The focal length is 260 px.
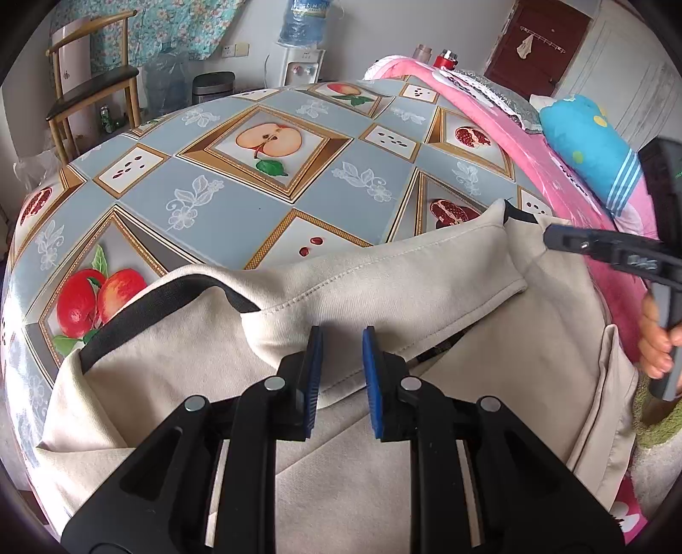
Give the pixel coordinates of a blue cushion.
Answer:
[593,145]

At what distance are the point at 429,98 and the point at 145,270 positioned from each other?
1.560ft

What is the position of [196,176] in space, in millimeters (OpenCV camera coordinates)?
(-121, -80, 183)

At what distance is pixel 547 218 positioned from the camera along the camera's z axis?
0.234 meters

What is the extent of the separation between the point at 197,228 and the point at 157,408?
0.117m

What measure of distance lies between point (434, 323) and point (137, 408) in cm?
15.6

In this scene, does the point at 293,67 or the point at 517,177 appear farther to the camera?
the point at 293,67

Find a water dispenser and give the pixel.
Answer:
(301,64)

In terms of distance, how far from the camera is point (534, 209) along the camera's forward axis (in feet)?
0.850

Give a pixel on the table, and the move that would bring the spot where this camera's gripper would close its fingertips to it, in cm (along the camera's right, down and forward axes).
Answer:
[239, 205], offset (-7.5, -8.3, 4.5)

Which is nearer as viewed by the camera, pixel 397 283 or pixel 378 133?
pixel 397 283

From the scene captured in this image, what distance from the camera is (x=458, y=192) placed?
25.4 centimetres

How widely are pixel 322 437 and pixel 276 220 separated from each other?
137 mm

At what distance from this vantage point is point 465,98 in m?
0.407

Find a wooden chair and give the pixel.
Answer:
[85, 94]

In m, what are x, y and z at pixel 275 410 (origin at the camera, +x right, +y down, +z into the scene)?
(-0.020, 0.042, 0.070)

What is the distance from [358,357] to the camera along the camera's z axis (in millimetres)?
120

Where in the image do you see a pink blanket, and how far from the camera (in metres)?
[533, 145], 0.440 metres

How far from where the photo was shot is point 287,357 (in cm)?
9.6

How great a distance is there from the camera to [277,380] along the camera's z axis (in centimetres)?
7.9

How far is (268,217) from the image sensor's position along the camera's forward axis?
6.91 inches

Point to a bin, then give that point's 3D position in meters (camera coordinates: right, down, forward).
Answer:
(213, 88), at (-0.630, -0.899, 0.931)

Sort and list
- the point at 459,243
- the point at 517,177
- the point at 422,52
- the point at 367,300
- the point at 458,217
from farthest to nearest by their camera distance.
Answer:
the point at 422,52, the point at 517,177, the point at 458,217, the point at 459,243, the point at 367,300
